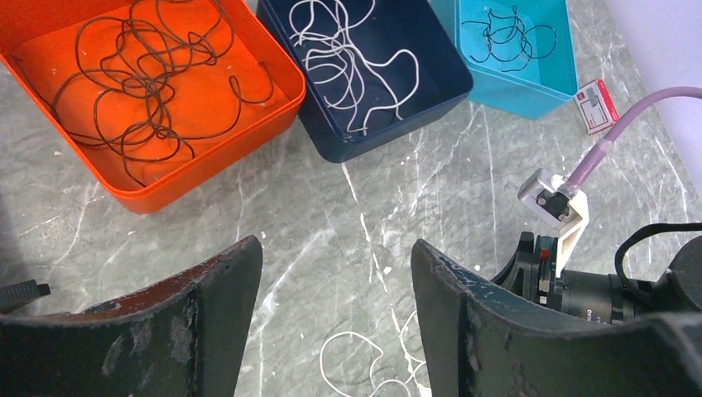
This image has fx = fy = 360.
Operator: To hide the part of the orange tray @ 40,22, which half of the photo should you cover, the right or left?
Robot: left
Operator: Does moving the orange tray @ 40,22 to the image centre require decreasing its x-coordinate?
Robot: no
